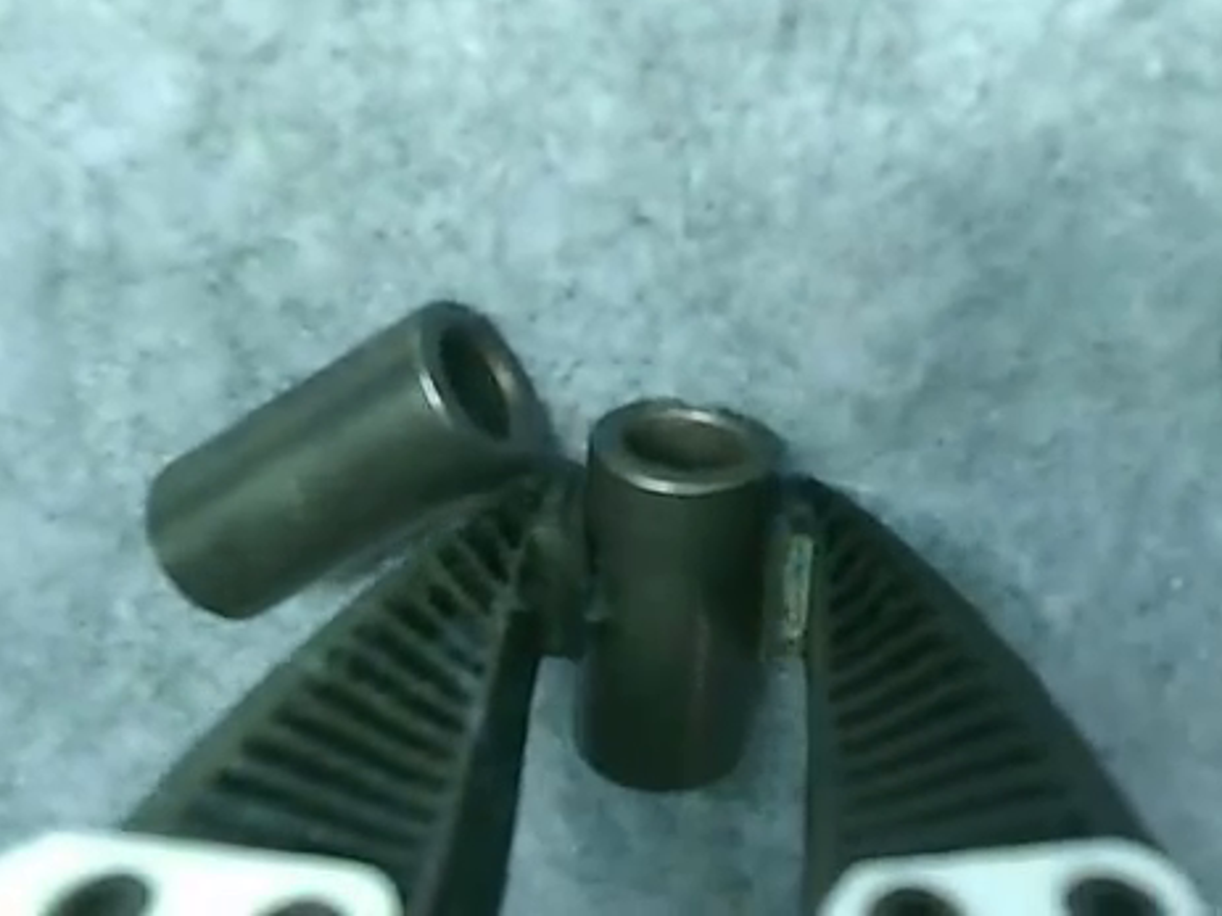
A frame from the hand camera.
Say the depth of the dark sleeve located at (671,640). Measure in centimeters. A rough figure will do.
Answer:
It's 11 centimeters away.
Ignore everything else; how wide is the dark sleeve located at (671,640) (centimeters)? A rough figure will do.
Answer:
It measures about 2 centimeters.
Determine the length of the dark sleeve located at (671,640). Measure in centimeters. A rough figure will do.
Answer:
Approximately 4 centimeters.
